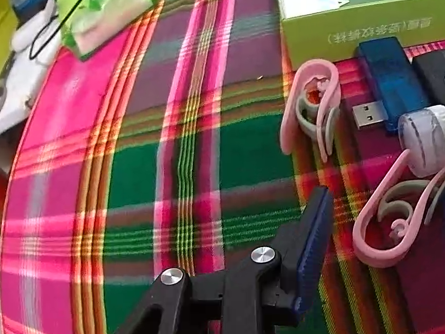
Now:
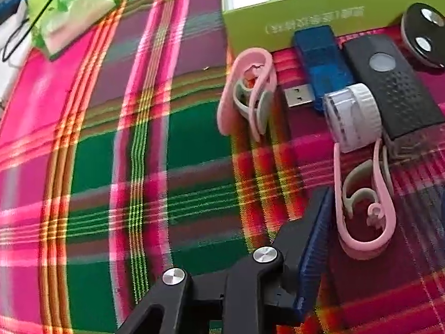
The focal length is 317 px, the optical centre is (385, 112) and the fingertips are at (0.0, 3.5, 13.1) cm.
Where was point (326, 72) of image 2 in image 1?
[397, 88]
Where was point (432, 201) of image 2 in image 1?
out of view
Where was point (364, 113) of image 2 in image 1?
out of view
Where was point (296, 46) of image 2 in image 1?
[360, 57]
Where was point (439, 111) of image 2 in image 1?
out of view
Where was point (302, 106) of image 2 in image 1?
[372, 125]
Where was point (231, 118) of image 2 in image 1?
[293, 136]
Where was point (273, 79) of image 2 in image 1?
[338, 93]
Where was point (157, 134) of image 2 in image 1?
[207, 149]
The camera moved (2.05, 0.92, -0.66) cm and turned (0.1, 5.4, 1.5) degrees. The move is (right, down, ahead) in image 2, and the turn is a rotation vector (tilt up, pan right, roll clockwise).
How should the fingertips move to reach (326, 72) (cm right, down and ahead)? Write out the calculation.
In image 1: (397, 88)
Lens distortion: small
Corrected for the turn = (397, 88) rotated by (-0.1, -5.4, -1.5) degrees = (366, 89)
Parallax in x = 366 - 326 = 40 px
Pixels from centre = 366 - 385 = -19 px
Depth = (focal length · move right - pixels from centre · move ahead) / parallax = (317 · 2.05 - (-19) · (-0.66)) / 40 = (649.85 - 12.54) / 40 = 637.31 / 40 = 15.9 cm
Right of the camera = (x - centre x) · depth / focal length = (326 - 385) · 15.9 / 317 = -3.0 cm
Down from the camera = (y - centre y) · depth / focal length = (72 - 112) · 15.9 / 317 = -2.0 cm
From the fingertips = (right, down, depth) - fingertips = (-3.0, -2.0, 15.9) - (0.0, 3.5, 13.1) = (-3.0, -5.5, 2.8) cm
Between the fingers? no
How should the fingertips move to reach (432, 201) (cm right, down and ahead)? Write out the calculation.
In image 1: out of view, so can't triangulate
Depth ≈ 13.1 cm
Right of the camera = (x - centre x) · depth / focal length = (432 - 385) · 13.1 / 317 = 1.9 cm
Down from the camera = (y - centre y) · depth / focal length = (201 - 112) · 13.1 / 317 = 3.7 cm
From the fingertips = (right, down, depth) - fingertips = (1.9, 3.7, 13.1) - (0.0, 3.5, 13.1) = (1.9, 0.2, 0.0) cm
Between the fingers? maybe
